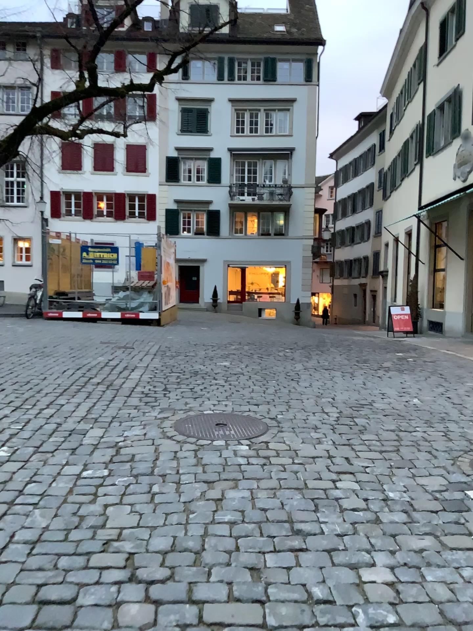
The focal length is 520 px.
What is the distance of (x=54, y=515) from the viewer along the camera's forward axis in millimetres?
2729

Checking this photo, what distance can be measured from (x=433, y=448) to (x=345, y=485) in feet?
3.48

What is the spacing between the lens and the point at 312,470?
3.37 metres

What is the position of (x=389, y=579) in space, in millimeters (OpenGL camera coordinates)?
(656, -1154, -2238)

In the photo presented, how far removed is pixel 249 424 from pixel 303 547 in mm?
1909

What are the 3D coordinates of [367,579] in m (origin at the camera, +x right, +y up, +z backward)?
(0.56, -1.15, -2.23)

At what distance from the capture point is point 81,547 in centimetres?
243

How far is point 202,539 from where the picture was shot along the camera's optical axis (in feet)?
8.23

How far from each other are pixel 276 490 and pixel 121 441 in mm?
1349

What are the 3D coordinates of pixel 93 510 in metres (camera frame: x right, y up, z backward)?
(-0.75, -1.07, -2.79)

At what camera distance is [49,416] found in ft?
14.4

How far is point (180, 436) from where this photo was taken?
4020 mm

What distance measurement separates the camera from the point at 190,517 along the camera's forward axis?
8.93 feet

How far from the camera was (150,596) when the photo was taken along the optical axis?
2.08 metres

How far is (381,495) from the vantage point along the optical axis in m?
3.03
